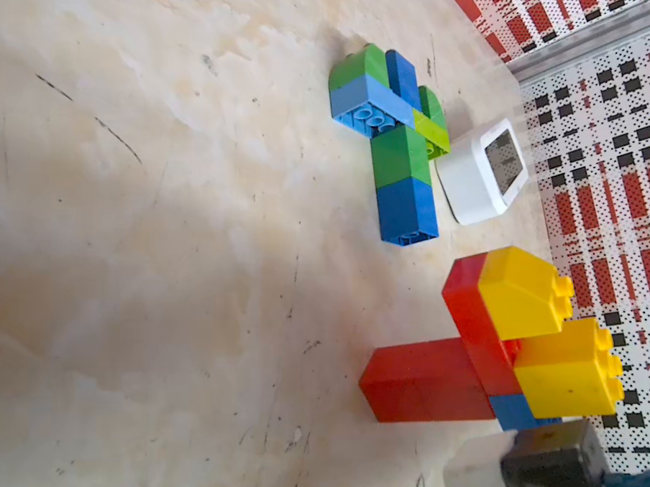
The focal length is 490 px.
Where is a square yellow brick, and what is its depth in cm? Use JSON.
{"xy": [566, 365], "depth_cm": 23.1}
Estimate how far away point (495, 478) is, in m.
0.147
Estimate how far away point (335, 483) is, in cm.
26.5
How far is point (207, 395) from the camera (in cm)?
21.2
